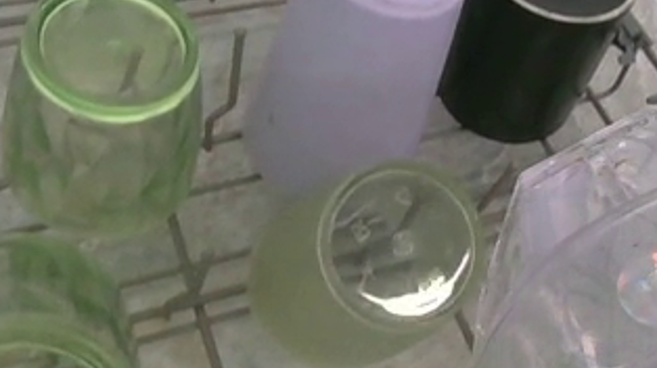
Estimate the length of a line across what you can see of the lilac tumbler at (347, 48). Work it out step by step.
True size ≈ 6.5 cm
Edges: (281, 27), (436, 78)
Size in the image = √((436 − 281)² + (78 − 27)²) = 163 px
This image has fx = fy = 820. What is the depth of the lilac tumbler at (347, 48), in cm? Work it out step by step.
Distance = focal length × true size / size in the image = 820 × 6.5 / 163 = 32.7 cm
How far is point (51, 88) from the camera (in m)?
0.29
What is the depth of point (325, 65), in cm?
31.7
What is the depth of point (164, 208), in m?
0.36
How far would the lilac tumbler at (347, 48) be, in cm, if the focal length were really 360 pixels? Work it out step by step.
Distance = focal length × true size / size in the image = 360 × 6.5 / 163 = 14.4 cm
